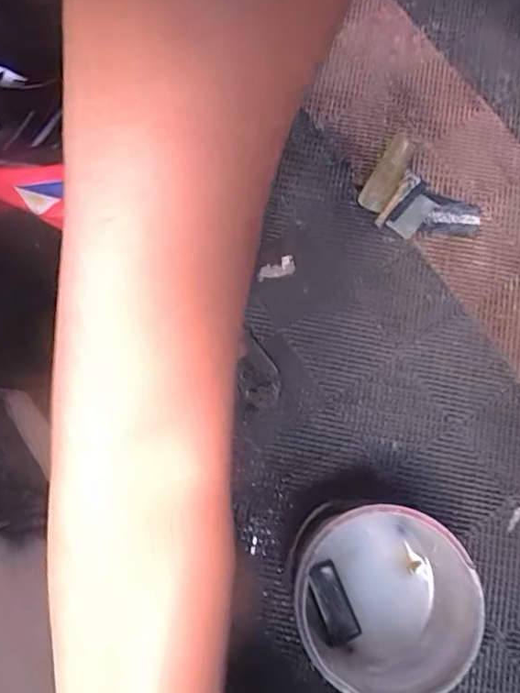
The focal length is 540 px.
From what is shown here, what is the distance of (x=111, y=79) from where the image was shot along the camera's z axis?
0.166m

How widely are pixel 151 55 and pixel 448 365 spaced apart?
1.213 metres

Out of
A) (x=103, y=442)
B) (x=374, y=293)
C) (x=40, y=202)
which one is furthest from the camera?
(x=374, y=293)

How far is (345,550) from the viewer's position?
3.373 ft

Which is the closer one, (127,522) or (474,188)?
(127,522)

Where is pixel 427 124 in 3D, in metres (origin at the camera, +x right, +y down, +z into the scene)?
(0.414, -0.548, 1.351)

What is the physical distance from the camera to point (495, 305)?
1297 millimetres

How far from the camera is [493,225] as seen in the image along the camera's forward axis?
132.7 cm

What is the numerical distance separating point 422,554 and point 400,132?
0.971 meters

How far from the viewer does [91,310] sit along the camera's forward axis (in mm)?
197

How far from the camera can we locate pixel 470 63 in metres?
1.362

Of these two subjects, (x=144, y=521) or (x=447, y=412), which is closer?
(x=144, y=521)

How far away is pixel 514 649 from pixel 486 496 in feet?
1.011

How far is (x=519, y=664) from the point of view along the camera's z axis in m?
1.102

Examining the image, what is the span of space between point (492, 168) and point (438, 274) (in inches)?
11.79

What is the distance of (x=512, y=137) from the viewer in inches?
53.05

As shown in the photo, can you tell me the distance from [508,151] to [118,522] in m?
1.417

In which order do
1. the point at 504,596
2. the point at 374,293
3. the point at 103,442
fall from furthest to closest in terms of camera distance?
the point at 374,293, the point at 504,596, the point at 103,442

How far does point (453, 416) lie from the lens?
124.1 cm

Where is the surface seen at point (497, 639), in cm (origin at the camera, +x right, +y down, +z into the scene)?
(49.4, 61.1, 111.5)

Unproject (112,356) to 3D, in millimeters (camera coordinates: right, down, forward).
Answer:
(-56, 4, 202)

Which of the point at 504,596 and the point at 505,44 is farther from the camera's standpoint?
the point at 505,44

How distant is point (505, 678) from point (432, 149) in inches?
47.45
